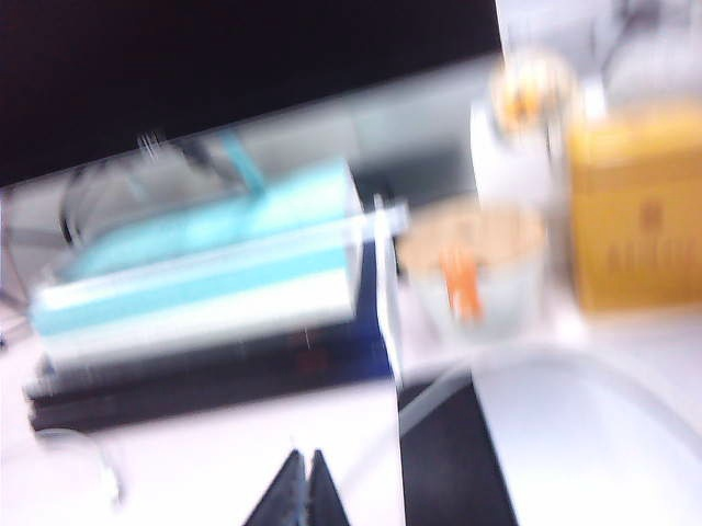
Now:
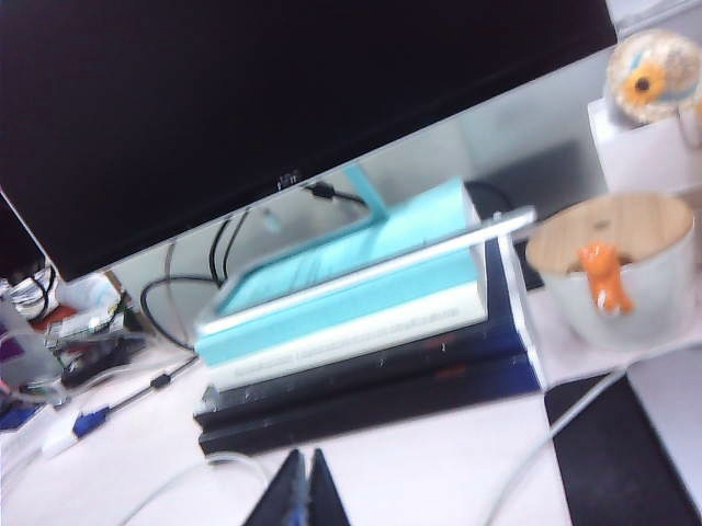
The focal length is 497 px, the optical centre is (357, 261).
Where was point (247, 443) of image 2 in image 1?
[83, 421]
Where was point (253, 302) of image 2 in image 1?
[104, 269]
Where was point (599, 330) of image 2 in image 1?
[452, 324]
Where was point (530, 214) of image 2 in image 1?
[404, 206]
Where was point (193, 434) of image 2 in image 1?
[22, 408]
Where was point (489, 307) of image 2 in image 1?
[355, 295]
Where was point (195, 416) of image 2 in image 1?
[25, 390]
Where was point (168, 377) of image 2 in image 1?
[3, 341]
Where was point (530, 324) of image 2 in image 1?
[392, 314]
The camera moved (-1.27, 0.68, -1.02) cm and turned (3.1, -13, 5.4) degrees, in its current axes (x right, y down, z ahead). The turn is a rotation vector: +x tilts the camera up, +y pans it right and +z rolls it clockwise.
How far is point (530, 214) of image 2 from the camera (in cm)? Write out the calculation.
In image 1: (404, 206)
Lens distortion: small
Without the rotation = (404, 206) rotated by (-3.1, 13, -5.4) degrees = (517, 221)
Disparity in x = 517 − 530 = -13 px
Pixels from centre = 517 − 357 = 160 px
Depth = (focal length × move right − pixels from centre × move ahead) ÷ disparity = (497 × (-1.27) − 160 × (-1.02)) ÷ (-13) = (-631.19 − (-163.2)) ÷ (-13) = -467.99 ÷ (-13) = 36.0 cm
